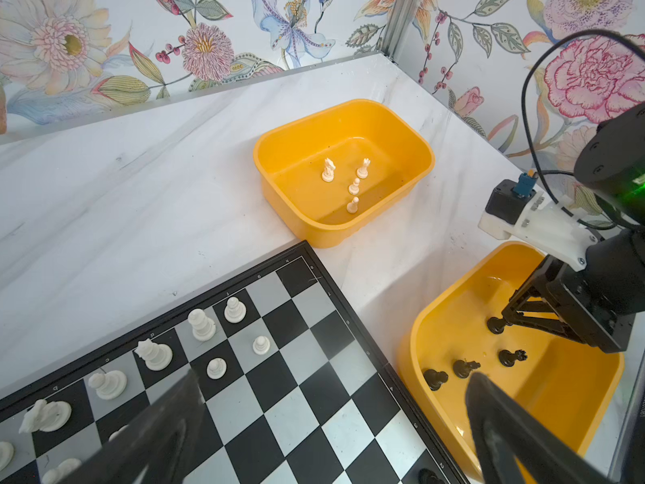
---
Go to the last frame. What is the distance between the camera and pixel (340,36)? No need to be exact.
62 cm

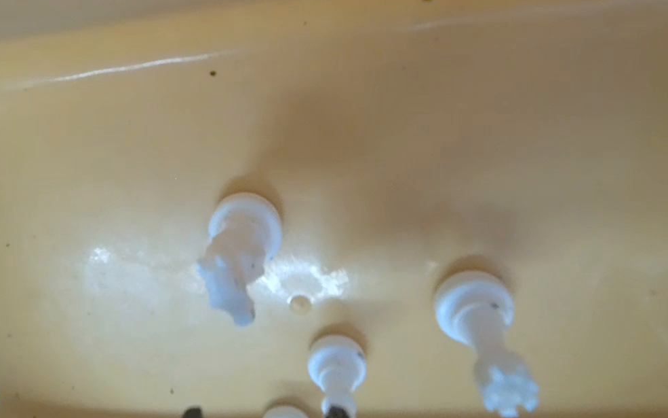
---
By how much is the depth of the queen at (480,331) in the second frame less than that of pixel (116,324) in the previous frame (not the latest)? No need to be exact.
16 cm

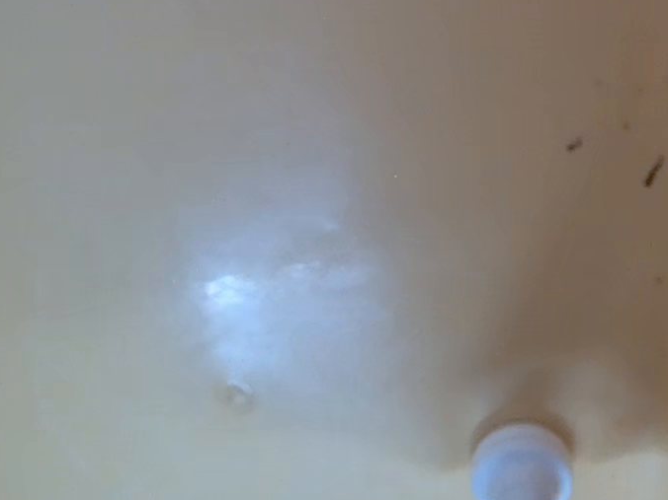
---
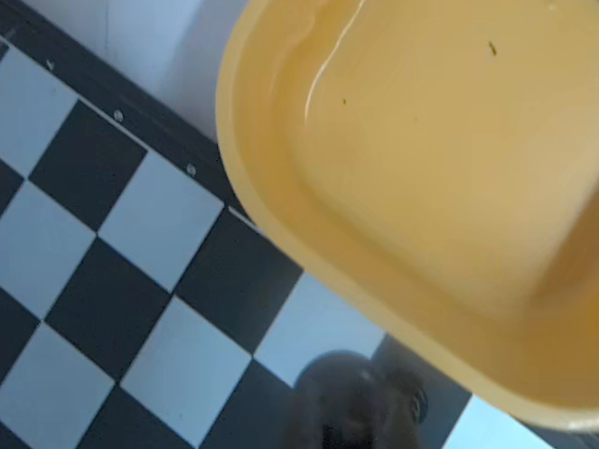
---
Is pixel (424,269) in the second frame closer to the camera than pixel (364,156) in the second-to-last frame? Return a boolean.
False

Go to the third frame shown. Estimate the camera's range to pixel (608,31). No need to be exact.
7 cm

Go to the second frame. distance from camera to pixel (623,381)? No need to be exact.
14 cm

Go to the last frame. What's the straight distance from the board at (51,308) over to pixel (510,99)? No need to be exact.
19 cm

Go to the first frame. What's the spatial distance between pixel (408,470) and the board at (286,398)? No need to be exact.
12 cm

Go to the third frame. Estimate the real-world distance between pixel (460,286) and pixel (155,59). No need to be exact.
5 cm

